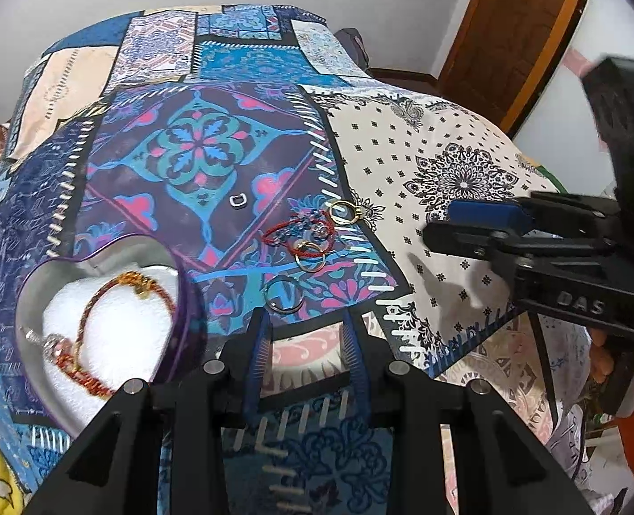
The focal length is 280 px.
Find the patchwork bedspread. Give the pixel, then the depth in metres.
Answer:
(441, 147), 0.238 metres

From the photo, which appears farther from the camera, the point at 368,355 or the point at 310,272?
the point at 310,272

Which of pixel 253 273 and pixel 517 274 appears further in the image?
pixel 253 273

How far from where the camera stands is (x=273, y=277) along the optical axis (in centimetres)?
15.1

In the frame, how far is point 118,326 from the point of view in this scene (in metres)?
0.09

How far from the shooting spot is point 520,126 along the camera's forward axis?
0.82m

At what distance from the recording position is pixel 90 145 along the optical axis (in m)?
0.15

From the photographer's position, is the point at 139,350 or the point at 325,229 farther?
the point at 325,229

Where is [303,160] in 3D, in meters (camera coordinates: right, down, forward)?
(-0.010, -0.070, 0.190)

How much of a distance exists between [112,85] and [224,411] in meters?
0.53

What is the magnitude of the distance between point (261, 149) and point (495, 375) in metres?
0.22

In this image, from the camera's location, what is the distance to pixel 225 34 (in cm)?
41.2

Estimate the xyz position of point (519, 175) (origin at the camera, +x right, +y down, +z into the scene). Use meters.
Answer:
(0.191, -0.075, 0.197)

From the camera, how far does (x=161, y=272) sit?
0.354 ft

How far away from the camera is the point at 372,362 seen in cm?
8.4

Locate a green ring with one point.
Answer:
(283, 294)

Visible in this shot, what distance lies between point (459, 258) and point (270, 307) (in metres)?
0.14

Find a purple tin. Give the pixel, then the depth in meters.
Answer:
(186, 317), 0.097 meters

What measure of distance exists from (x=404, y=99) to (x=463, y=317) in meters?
0.25

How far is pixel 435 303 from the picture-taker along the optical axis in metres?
0.17
